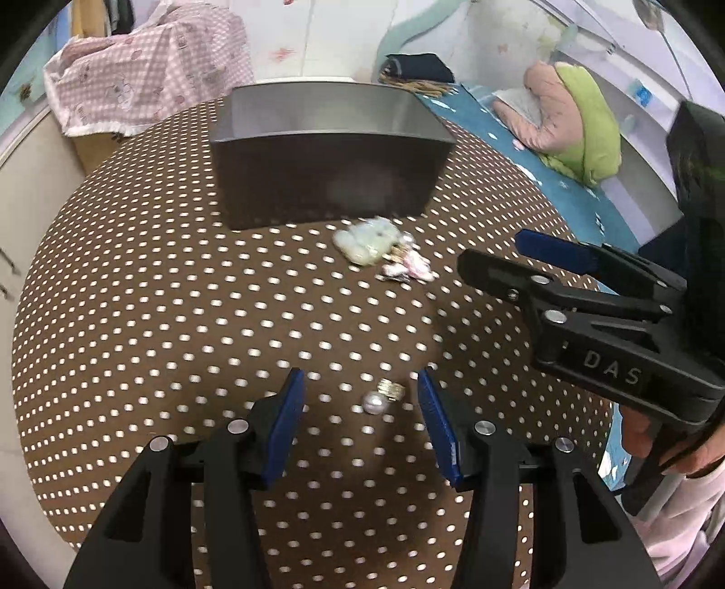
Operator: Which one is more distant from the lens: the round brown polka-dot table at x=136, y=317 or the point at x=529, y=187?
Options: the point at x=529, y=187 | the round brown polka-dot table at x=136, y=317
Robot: the point at x=529, y=187
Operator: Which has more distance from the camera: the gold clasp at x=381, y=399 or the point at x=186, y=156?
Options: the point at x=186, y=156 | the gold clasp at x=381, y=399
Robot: the point at x=186, y=156
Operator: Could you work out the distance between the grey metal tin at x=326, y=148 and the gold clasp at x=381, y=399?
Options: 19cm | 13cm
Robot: 13cm
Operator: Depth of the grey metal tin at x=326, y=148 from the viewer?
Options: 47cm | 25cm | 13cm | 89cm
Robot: 13cm
